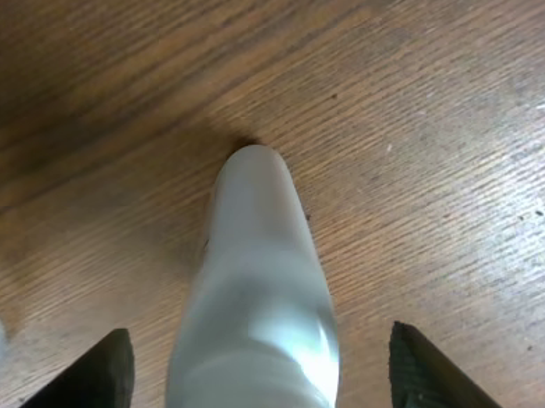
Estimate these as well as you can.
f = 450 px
From the look of it, point (292, 277) is 9.3 cm from the camera.
In this photo, of point (123, 6) and point (163, 191), the one closer to the camera is point (123, 6).
In the depth comparison of point (356, 369) and point (234, 55), the closer one is point (234, 55).
Between point (123, 6) and point (292, 277), the distance is 11.0 cm.
Point (163, 191) lies at a distance from point (234, 55) of about 5.6 cm.
Point (117, 295) lies at a distance from point (356, 369) of about 10.6 cm.
The depth of point (279, 159) is 16.0 cm.
The camera is separated from point (117, 295) by 18.1 cm.
